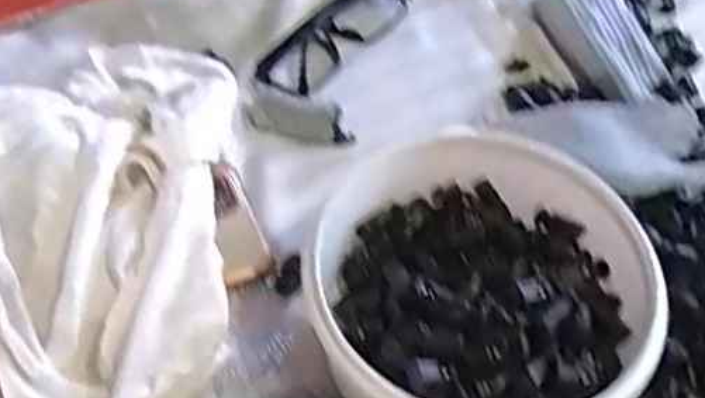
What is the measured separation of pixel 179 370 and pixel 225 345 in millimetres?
40

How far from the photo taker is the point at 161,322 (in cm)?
40.3

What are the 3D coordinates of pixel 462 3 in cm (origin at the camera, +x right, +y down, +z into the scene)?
(8.0, -14.2, 61.4)

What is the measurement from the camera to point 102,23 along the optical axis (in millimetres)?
595

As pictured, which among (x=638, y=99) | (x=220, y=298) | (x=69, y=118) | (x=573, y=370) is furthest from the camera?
(x=638, y=99)

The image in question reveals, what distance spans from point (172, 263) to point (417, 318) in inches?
4.91

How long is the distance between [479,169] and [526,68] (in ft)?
0.499

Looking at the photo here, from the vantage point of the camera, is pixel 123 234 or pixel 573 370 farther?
pixel 123 234

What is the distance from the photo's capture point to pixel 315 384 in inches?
16.40

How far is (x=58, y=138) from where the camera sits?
1.527 feet

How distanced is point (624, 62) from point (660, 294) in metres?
0.229

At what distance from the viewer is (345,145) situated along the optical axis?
20.66 inches

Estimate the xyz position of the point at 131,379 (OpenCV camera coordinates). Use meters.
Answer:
(-0.101, 0.083, 0.386)

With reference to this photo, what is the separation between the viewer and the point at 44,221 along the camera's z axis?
0.443m

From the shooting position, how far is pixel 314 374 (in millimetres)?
420

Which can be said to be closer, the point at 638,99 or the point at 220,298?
the point at 220,298

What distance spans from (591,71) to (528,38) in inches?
2.14

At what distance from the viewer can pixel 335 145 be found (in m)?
0.525

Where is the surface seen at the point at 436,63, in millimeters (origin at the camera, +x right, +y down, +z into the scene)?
(58, -93, 581)

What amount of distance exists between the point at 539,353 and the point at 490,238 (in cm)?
7.8

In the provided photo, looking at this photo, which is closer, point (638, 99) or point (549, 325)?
point (549, 325)

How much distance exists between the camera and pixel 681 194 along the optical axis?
0.478m

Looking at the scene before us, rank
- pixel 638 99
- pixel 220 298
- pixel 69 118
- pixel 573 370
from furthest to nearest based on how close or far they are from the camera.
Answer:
pixel 638 99
pixel 69 118
pixel 220 298
pixel 573 370
